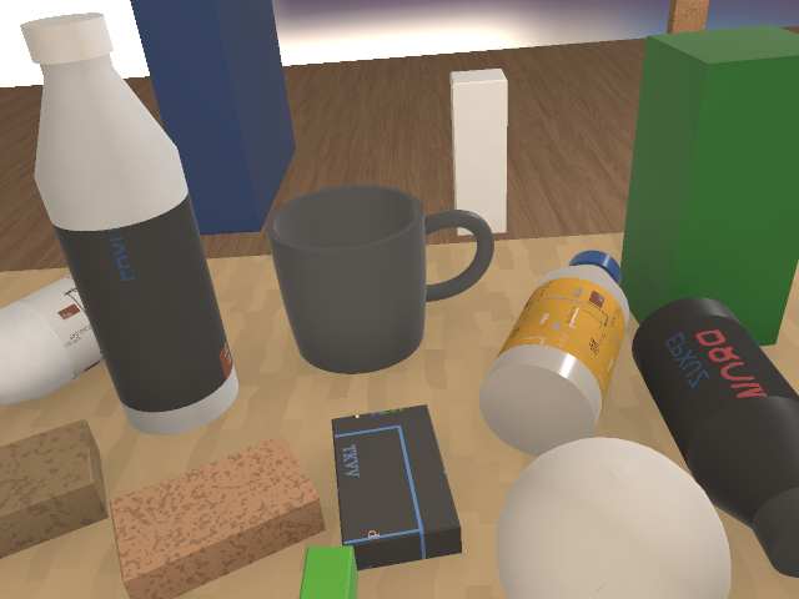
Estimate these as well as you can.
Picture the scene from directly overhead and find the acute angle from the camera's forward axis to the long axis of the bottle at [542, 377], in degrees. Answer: About 28°
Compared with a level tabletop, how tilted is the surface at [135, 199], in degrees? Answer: About 90°
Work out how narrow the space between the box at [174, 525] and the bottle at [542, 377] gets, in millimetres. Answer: About 80mm
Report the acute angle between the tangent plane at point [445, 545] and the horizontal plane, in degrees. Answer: About 90°
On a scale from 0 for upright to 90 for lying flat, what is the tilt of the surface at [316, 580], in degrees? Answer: About 90°
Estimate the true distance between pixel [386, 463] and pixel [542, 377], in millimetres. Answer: About 73mm
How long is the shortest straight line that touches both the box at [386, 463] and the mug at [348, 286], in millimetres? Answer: About 48mm
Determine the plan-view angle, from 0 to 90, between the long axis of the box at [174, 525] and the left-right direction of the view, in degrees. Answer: About 27°
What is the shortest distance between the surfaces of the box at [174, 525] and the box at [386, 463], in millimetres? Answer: About 7mm
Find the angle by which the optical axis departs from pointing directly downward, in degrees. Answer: About 58°
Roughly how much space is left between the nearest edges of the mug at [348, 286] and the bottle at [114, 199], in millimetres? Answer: About 33mm
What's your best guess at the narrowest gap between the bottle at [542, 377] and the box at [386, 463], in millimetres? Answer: About 22mm
